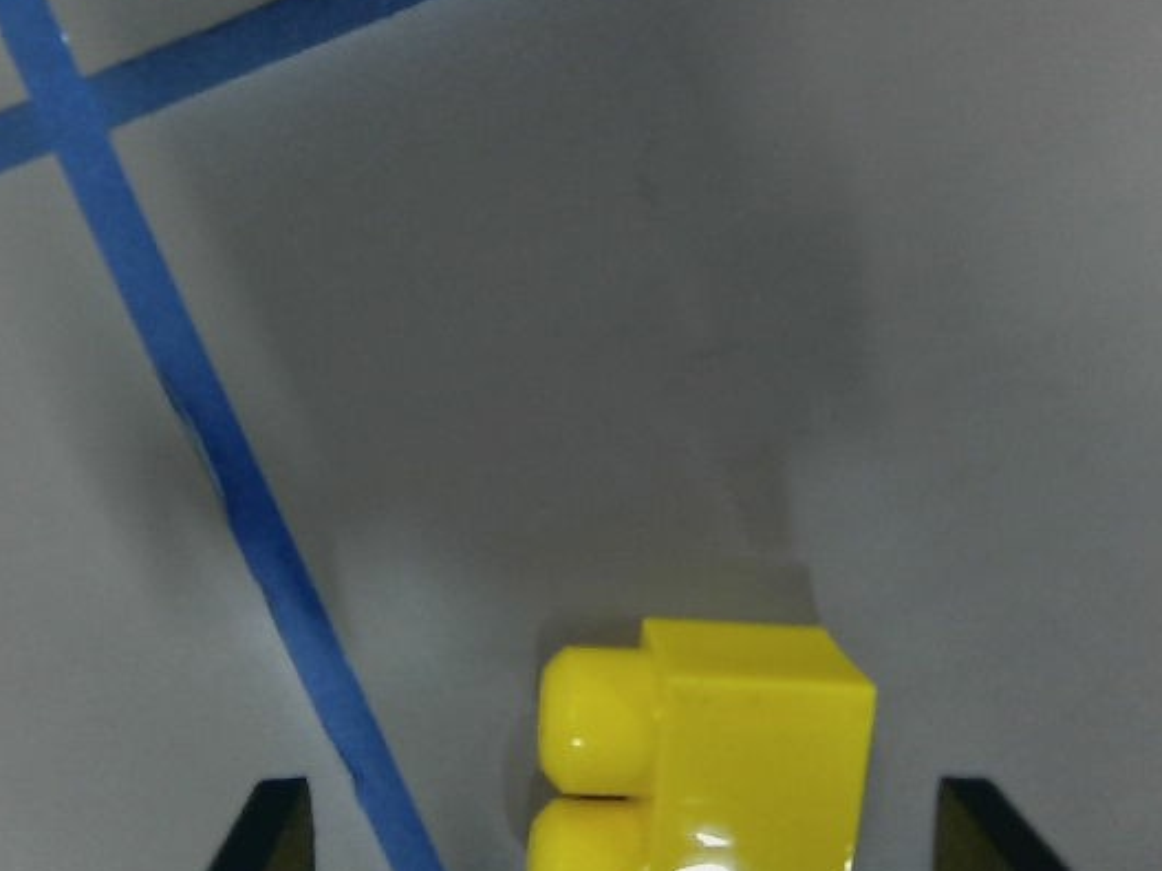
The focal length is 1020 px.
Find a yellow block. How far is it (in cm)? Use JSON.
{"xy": [724, 735], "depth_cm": 16.9}
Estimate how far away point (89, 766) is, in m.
0.19
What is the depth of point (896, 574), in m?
0.20
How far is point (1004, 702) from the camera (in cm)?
20.5
